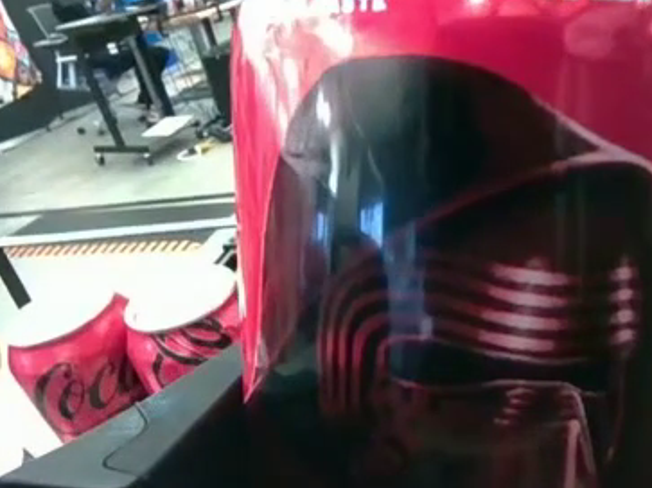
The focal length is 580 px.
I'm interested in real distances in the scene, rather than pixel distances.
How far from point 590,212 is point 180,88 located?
501.5 centimetres

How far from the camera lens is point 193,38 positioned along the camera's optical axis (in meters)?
4.586

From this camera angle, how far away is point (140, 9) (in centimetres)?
395.3

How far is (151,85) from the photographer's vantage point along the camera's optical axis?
14.567ft

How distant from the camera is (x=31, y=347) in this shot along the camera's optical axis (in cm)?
29.1

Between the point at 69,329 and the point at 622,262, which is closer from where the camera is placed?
the point at 622,262

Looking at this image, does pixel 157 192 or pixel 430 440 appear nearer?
pixel 430 440

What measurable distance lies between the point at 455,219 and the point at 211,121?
15.000ft

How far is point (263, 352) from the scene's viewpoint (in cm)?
7.5

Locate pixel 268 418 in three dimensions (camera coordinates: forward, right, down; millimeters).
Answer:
(75, -7, 22)

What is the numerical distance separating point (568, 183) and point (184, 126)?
4436mm

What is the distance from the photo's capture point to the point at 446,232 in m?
0.061

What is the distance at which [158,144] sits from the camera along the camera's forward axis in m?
4.231

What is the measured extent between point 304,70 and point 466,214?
0.024m

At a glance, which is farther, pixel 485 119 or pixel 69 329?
pixel 69 329

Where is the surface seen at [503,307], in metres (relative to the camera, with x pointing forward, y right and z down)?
(0.061, 0.019, 0.007)

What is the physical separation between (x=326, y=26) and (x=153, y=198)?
360.6cm

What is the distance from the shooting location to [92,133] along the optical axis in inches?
203.83

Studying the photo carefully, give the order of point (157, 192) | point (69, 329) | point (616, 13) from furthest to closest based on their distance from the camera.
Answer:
point (157, 192)
point (69, 329)
point (616, 13)

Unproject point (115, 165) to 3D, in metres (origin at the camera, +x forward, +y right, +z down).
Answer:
(4.270, -1.443, -0.540)

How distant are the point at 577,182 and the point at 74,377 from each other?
0.286 meters

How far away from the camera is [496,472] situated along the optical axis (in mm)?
64

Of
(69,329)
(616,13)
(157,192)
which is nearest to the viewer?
(616,13)
